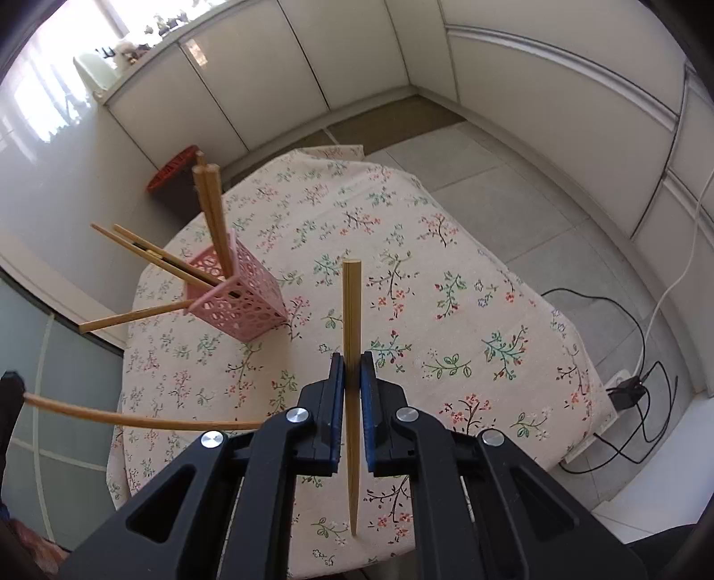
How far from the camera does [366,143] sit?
92.4 cm

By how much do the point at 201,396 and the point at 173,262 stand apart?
0.567 feet

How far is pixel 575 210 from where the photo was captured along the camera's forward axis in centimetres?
52.7

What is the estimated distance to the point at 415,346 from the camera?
0.252 m

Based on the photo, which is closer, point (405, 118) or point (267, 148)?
point (405, 118)

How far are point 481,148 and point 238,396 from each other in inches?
36.71

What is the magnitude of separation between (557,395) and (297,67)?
1.241 m

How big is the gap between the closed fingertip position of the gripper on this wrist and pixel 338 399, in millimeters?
42

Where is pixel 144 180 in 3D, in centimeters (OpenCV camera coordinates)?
(-84.9, -46.9, 81.3)

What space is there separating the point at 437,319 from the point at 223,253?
0.209 meters

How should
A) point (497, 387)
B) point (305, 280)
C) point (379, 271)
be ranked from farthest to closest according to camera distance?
point (305, 280), point (379, 271), point (497, 387)

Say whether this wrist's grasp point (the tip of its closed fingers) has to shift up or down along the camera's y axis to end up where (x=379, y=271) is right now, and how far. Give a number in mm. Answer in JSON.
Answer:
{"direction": "up", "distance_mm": 63}

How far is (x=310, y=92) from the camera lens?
0.918 metres

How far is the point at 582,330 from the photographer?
404mm

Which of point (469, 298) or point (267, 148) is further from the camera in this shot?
point (267, 148)

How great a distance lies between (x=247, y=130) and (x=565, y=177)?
1174 millimetres

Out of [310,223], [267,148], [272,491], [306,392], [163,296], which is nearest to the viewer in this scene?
[272,491]

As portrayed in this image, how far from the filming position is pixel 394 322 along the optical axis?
0.272 meters

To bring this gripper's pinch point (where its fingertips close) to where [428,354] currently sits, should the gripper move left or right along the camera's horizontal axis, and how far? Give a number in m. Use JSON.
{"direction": "right", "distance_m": 0.069}

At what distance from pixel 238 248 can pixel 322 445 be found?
0.830 ft

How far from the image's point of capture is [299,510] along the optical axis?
201 millimetres

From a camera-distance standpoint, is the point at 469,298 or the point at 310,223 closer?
the point at 469,298

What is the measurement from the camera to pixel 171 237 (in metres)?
0.916

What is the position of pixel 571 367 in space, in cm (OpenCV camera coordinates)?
(20.2, 6.7, 18.8)

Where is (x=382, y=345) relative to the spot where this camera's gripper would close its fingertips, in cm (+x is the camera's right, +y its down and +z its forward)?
(2.7, 1.3, 13.5)

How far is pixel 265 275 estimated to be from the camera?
0.320 metres

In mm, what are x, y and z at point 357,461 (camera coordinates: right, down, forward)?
(3, 86, 124)
